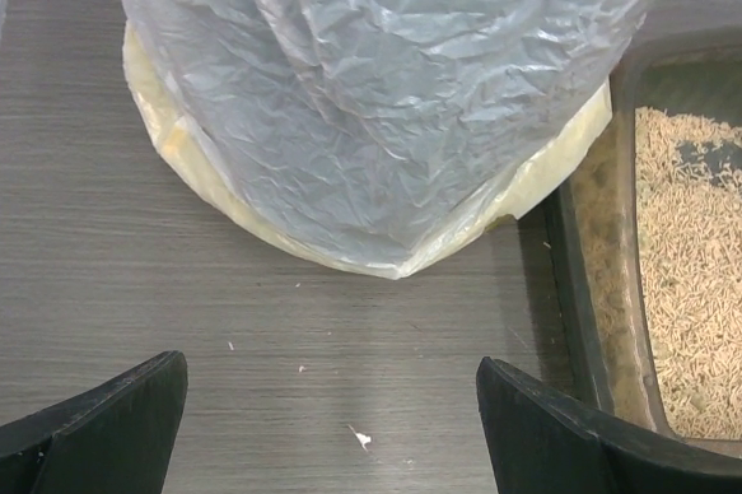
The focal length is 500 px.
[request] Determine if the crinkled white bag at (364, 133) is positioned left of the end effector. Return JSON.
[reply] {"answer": false}
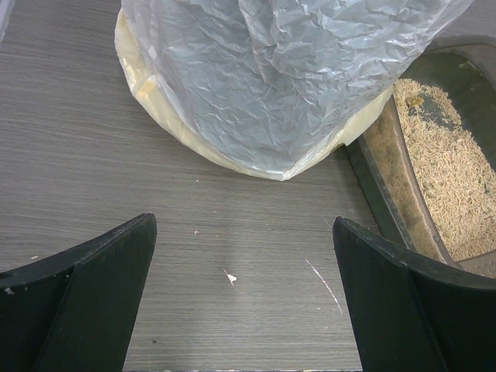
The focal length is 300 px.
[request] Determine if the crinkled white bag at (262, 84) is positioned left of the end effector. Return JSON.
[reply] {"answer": false}
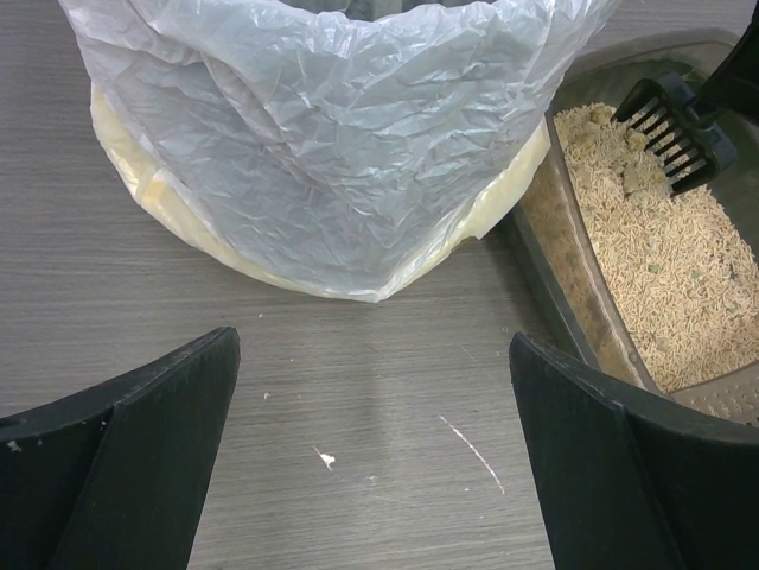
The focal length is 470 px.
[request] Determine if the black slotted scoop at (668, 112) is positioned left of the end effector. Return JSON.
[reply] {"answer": false}
